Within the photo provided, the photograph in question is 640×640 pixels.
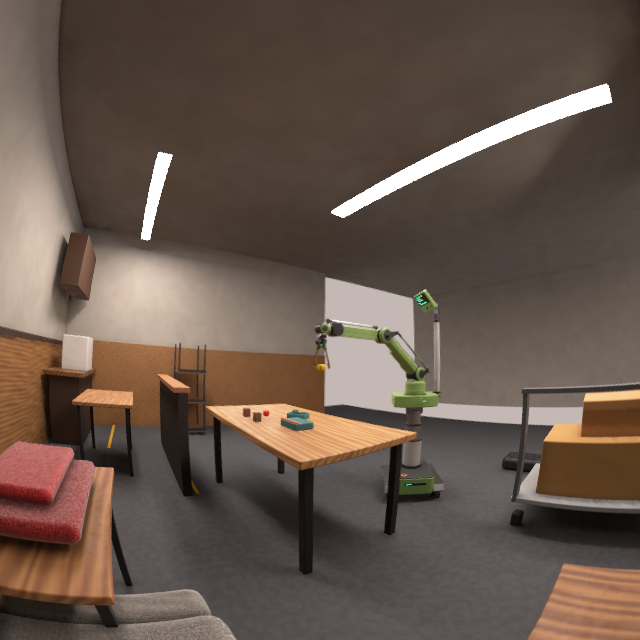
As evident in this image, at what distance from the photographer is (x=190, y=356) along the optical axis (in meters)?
4.616

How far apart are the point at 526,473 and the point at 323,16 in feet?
13.493

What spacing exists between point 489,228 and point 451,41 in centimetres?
326.7

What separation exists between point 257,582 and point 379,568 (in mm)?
661

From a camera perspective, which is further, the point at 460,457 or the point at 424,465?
the point at 460,457

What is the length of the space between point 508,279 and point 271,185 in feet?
20.522

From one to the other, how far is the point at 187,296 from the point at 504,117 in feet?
16.699

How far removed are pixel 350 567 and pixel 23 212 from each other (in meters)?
3.482

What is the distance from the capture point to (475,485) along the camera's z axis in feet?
7.007

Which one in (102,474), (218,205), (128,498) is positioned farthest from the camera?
(218,205)

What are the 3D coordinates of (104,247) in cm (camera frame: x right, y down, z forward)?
(-360.7, -121.3, 386.9)

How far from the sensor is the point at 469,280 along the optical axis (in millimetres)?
6670

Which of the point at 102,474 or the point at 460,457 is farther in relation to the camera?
the point at 460,457

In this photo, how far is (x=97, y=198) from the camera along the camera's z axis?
2.934 meters

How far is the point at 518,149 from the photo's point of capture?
2.101 m

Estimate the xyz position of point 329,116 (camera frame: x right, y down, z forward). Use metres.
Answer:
(0.081, -1.737, 2.080)

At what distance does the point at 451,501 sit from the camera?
1.912 metres

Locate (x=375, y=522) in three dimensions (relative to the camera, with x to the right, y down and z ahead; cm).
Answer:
(39.8, 145.1, 172.4)

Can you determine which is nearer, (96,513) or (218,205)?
(96,513)

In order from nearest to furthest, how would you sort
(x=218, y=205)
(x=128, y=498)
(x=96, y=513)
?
1. (x=96, y=513)
2. (x=128, y=498)
3. (x=218, y=205)

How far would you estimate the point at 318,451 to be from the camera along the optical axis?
1.318 metres

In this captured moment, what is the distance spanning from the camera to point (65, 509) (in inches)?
17.23

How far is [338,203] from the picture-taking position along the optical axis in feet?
11.754
